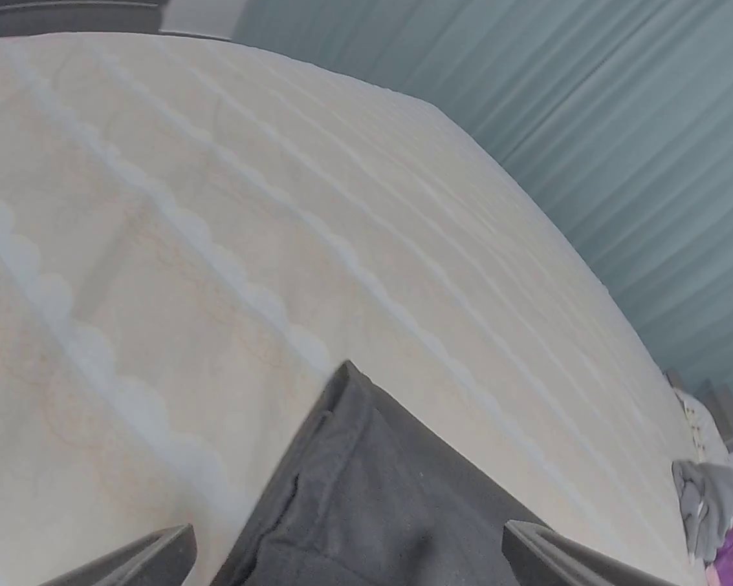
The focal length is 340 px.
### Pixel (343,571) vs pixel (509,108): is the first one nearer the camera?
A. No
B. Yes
B

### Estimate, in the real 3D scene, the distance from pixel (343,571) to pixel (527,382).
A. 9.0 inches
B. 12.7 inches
A

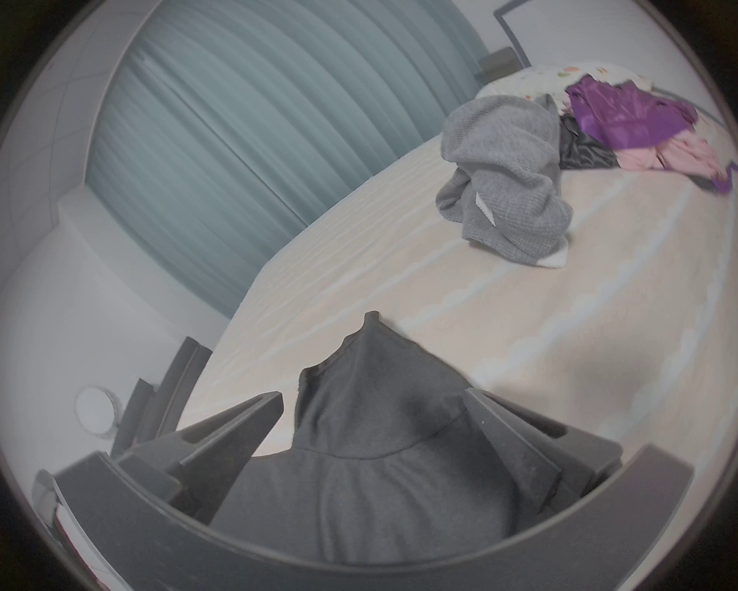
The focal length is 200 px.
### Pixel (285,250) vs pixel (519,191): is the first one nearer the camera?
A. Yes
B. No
B

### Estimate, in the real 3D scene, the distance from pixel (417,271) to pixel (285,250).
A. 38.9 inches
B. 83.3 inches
A

